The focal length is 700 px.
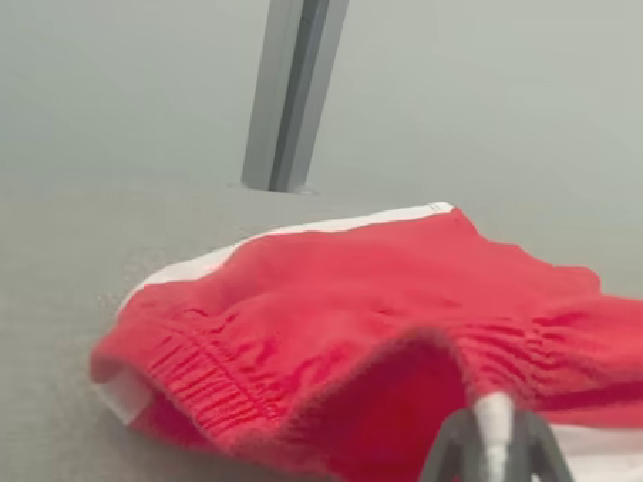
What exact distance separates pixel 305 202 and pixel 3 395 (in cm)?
22.3

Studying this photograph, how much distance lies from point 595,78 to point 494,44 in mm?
155

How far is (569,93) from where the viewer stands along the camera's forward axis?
844 millimetres

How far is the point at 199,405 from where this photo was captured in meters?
0.205

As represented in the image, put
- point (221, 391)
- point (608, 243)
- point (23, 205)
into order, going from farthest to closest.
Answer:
point (608, 243)
point (23, 205)
point (221, 391)

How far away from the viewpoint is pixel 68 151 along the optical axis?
0.706 metres

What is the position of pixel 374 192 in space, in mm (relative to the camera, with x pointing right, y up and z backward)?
(62, 54, -834)

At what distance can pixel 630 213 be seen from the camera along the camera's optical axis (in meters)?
0.975

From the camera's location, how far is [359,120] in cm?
78.3

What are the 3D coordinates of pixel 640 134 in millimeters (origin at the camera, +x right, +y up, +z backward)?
(422, 151, -912)

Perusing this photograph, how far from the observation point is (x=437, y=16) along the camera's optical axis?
751 millimetres

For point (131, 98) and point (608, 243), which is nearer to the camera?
point (608, 243)

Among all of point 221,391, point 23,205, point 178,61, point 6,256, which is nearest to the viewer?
point 221,391

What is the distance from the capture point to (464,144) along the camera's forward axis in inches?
32.88

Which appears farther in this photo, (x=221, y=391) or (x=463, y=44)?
(x=463, y=44)

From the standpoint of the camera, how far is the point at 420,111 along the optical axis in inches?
31.42

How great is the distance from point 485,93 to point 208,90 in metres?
0.296

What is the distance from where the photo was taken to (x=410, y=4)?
0.736 m

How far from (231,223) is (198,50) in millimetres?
350

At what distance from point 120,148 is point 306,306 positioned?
51.7 centimetres

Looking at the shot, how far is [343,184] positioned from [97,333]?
1.787 ft

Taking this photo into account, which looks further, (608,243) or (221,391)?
(608,243)

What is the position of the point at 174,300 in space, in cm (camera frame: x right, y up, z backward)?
(-4.5, -2.0, -24.3)
